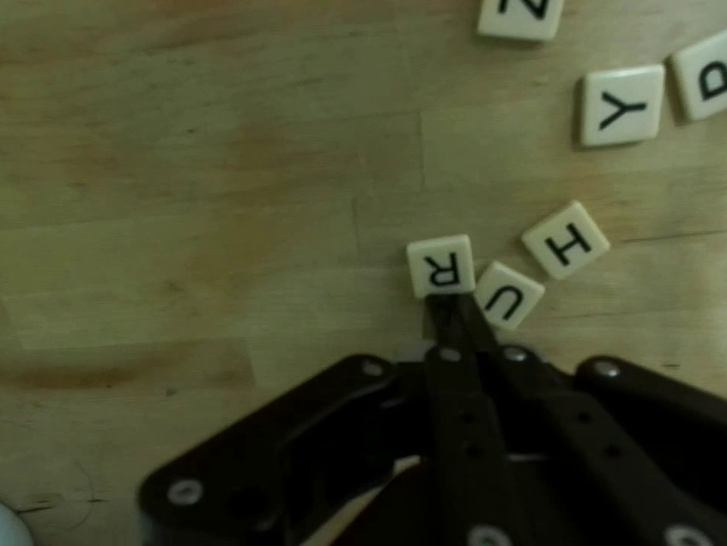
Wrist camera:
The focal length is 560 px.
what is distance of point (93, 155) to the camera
16.1 centimetres.
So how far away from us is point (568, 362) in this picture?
18.8 centimetres.
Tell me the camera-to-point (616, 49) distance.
14.3 centimetres.
